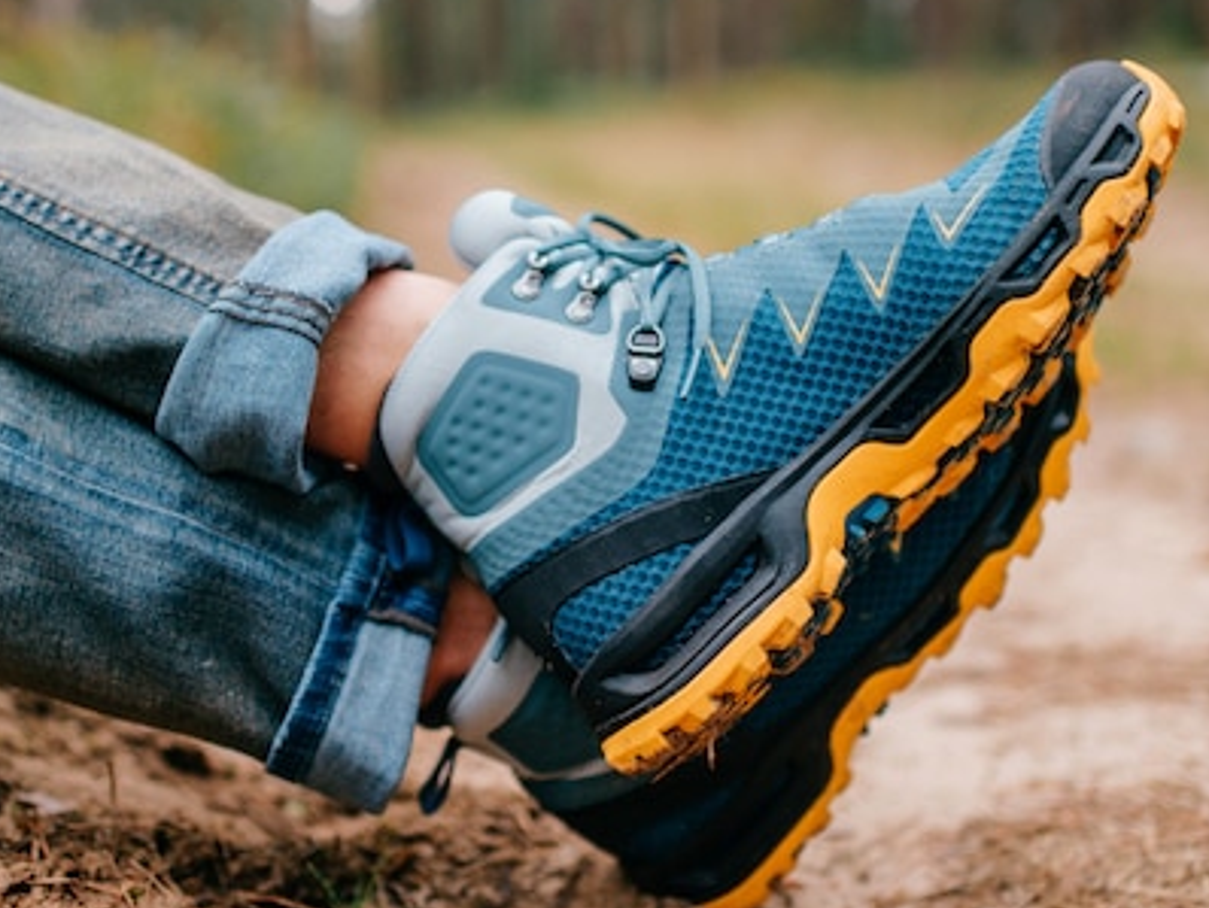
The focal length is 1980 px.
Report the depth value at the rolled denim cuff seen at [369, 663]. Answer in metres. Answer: 0.679 metres
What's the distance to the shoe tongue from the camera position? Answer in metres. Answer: 0.732 metres
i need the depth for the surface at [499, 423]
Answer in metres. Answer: 0.677 metres
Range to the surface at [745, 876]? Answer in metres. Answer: 0.721 metres
